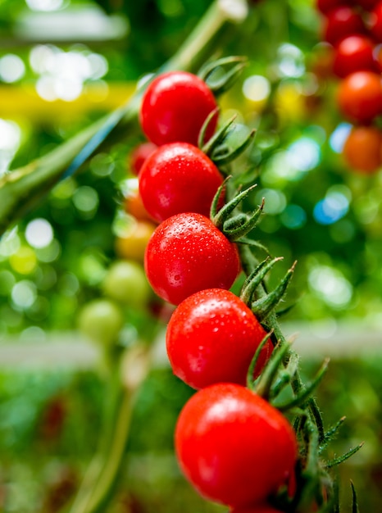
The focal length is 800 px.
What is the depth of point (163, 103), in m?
0.290
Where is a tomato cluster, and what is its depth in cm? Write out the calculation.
Pixel: (207, 310)
Opposite edges: (161, 78), (247, 510)
Apparent span = √((247 − 161)² + (510 − 78)²) = 440 px
Real span ≈ 12.0 cm
Distance from the camera = focal length × real span ÷ apparent span = 800 × 12.0 ÷ 440 = 21.8 cm
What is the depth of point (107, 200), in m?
0.624
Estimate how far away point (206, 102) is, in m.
0.292
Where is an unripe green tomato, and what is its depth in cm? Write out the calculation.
Pixel: (127, 283)
Opposite edges: (110, 266), (147, 303)
Apparent span = √((147 − 110)² + (303 − 266)²) = 52 px
Real span ≈ 3.2 cm
Distance from the camera = focal length × real span ÷ apparent span = 800 × 3.2 ÷ 52 = 49.2 cm
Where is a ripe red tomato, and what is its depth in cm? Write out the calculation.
Pixel: (234, 445)
Opposite edges: (189, 399), (276, 491)
Apparent span = √((276 − 189)² + (491 − 399)²) = 127 px
Real span ≈ 3.0 cm
Distance from the camera = focal length × real span ÷ apparent span = 800 × 3.0 ÷ 127 = 18.9 cm
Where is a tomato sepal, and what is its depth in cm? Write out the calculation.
Pixel: (272, 297)
Opposite edges: (256, 316), (295, 262)
Apparent span = √((295 − 256)² + (316 − 262)²) = 67 px
Real span ≈ 1.8 cm
Distance from the camera = focal length × real span ÷ apparent span = 800 × 1.8 ÷ 67 = 21.5 cm
